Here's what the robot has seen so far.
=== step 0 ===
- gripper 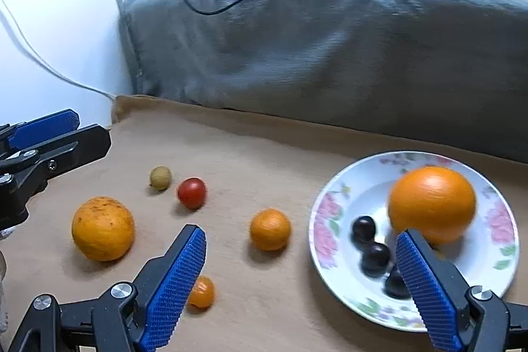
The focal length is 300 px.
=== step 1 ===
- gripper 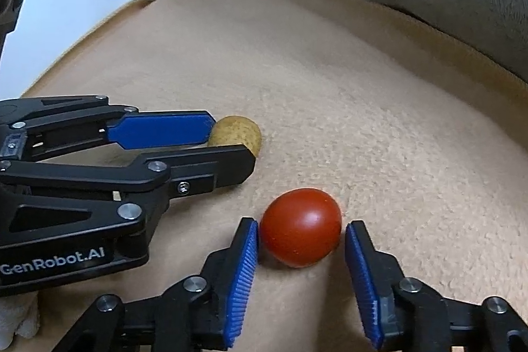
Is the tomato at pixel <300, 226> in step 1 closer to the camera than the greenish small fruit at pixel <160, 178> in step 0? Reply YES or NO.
YES
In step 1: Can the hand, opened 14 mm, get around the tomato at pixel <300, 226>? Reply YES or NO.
NO
